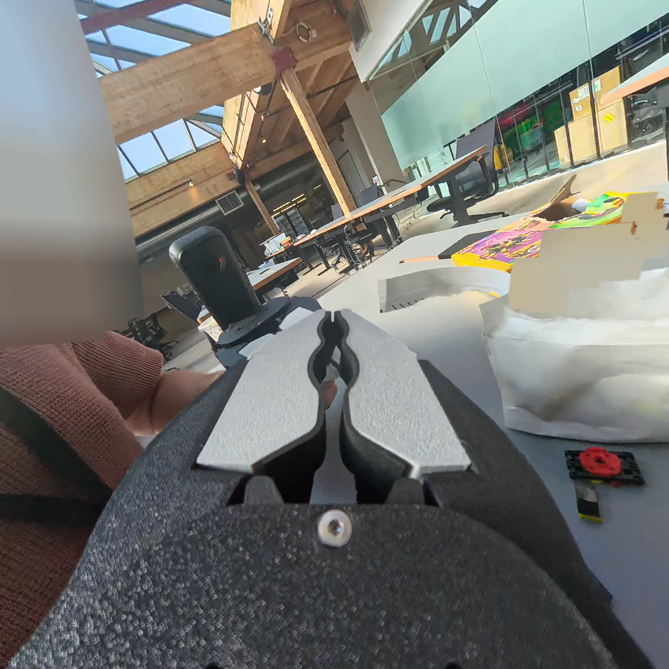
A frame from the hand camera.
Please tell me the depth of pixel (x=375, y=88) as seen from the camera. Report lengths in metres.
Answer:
From where the picture was taken, pixel (x=375, y=88) is about 4.579 m away.
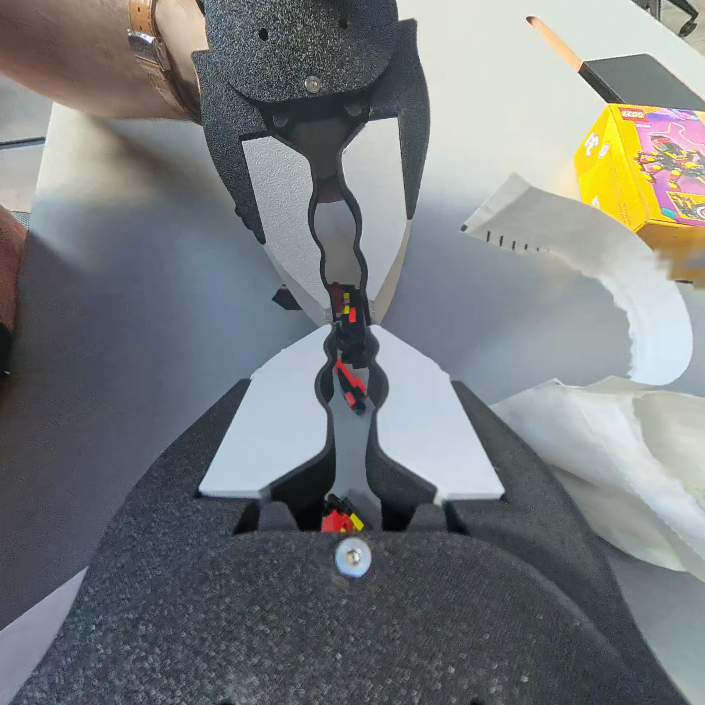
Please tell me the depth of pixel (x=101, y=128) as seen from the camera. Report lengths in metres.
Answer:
From where the picture was taken, pixel (x=101, y=128) is about 0.294 m away.
